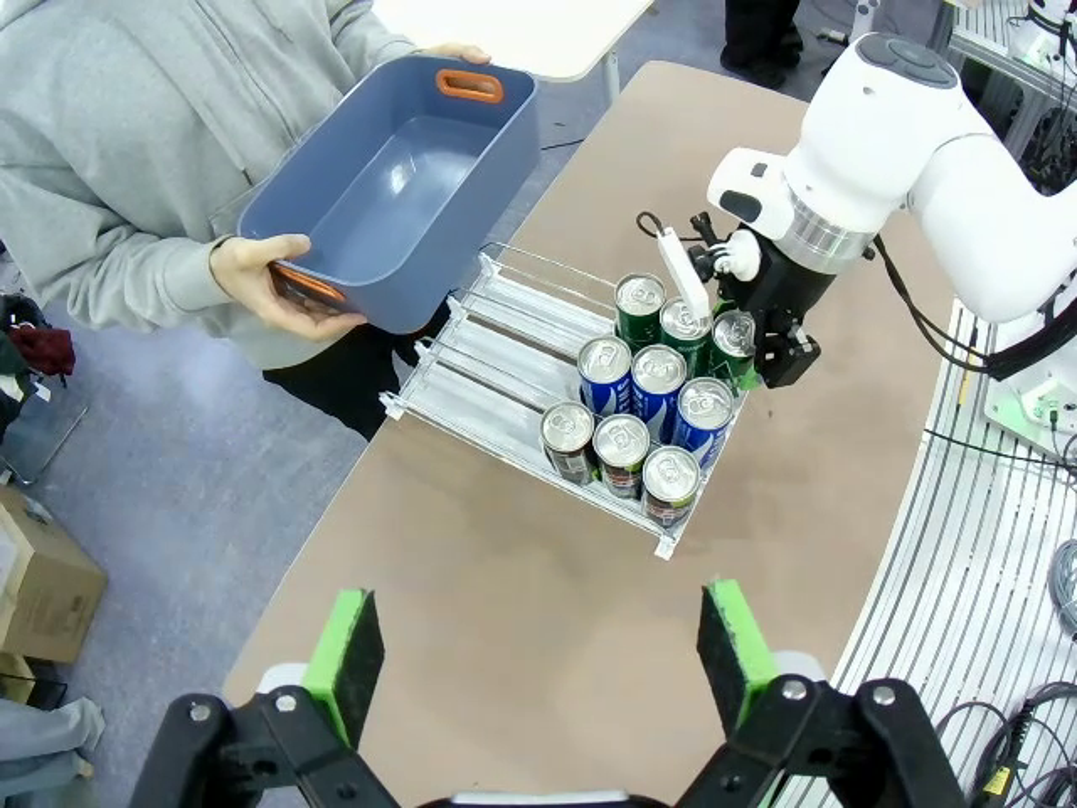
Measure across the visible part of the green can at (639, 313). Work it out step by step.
Real span ≈ 4.2 cm
Endpoints: (616, 313), (658, 313)
Span in the image = 658 - 616 = 42 px
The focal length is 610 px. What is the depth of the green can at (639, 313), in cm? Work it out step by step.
Depth = focal length * real span / span in the image = 610 * 4.2 / 42 = 61.0 cm
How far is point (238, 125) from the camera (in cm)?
50.6
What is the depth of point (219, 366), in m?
1.914
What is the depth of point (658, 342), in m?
0.623
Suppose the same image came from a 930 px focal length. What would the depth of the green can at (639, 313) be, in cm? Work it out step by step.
Depth = focal length * real span / span in the image = 930 * 4.2 / 42 = 93.0 cm
